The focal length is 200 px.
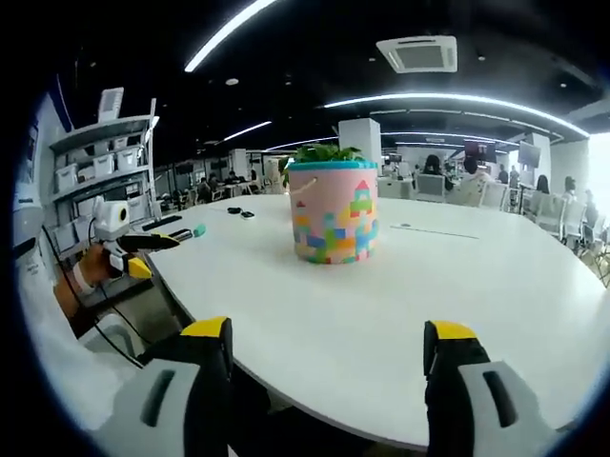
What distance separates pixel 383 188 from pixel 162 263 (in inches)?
131.45

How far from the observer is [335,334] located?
215 millimetres

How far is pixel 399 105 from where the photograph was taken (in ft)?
13.30

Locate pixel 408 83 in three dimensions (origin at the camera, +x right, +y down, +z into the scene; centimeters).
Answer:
(158.7, -272.5, 263.5)

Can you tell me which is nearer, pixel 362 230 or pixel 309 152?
pixel 362 230

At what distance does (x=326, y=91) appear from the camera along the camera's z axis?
10.768ft

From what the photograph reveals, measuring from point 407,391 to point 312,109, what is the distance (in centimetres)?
510.3

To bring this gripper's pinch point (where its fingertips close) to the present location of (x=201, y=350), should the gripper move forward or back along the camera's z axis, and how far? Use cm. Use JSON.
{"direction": "back", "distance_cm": 6.2}

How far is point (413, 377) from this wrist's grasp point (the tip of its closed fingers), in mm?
116

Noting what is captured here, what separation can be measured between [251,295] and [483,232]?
0.69 metres

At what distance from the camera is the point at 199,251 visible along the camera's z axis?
1.620 ft

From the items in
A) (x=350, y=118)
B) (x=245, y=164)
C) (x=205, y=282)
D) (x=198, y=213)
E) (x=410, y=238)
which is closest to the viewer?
(x=205, y=282)

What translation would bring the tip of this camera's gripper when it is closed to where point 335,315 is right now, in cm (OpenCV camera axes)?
(0.7, 5.5, 12.2)

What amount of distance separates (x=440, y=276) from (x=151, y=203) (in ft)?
7.86

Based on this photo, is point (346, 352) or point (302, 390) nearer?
point (302, 390)

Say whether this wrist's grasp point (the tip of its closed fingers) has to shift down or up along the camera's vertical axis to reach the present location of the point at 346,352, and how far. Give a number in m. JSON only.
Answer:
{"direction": "down", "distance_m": 0.074}

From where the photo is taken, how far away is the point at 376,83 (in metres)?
2.83

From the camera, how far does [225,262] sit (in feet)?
1.38

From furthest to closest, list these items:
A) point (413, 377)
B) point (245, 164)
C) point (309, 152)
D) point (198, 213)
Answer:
point (245, 164) → point (198, 213) → point (309, 152) → point (413, 377)

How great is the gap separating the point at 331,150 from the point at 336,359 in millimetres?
662

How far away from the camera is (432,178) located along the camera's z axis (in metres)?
2.41

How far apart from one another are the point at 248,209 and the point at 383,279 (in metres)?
0.91

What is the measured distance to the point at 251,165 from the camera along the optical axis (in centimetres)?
589.9

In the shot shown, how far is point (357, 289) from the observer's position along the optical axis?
11.99 inches

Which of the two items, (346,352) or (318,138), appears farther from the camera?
(318,138)

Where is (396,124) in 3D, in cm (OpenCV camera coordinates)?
(236.9, -339.9, 529.3)

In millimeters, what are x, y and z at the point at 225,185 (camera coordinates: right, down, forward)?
(-3153, -1567, 5937)
